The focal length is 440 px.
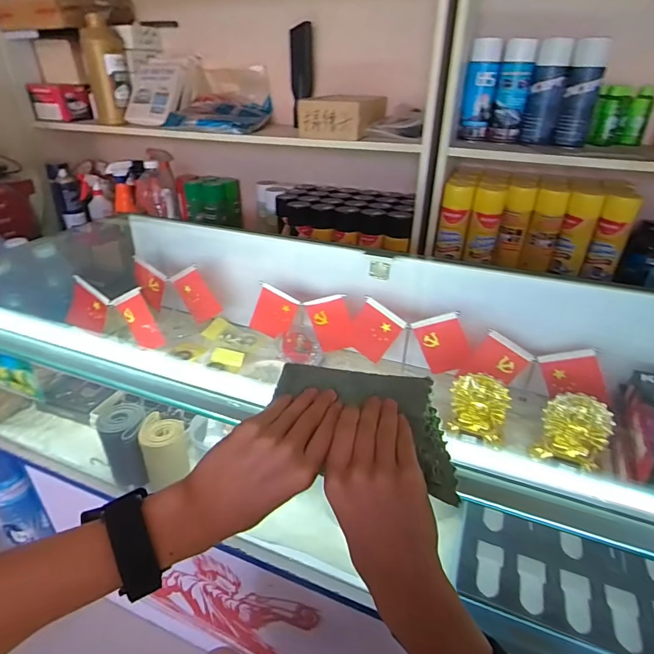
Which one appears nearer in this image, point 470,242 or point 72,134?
point 470,242

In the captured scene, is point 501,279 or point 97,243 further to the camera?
point 97,243

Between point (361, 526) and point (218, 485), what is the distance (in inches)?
4.27

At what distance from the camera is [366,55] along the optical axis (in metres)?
1.159

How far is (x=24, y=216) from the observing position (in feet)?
4.152

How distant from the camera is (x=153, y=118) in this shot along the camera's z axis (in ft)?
3.995

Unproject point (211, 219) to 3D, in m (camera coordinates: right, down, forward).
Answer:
(-0.383, -0.356, 1.442)

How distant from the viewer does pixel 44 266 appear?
3.082ft

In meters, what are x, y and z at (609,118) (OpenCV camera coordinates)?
(0.645, -0.476, 0.997)

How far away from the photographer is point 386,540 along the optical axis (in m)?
0.304

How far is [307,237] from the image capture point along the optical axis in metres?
1.165

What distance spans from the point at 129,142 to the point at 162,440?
1.314m

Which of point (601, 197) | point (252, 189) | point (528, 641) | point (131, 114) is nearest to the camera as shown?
point (528, 641)

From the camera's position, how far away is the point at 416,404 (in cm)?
39.9

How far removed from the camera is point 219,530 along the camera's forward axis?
32.6cm

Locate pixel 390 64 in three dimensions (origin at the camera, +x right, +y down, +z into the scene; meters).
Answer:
(0.166, -0.685, 1.140)

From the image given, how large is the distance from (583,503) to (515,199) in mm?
817

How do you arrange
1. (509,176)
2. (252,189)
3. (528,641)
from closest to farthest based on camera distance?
(528,641) < (509,176) < (252,189)

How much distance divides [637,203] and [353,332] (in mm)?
685

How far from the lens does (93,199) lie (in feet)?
4.691

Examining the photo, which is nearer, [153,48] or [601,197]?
[601,197]

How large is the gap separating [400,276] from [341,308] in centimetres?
45.7

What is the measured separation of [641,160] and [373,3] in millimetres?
717
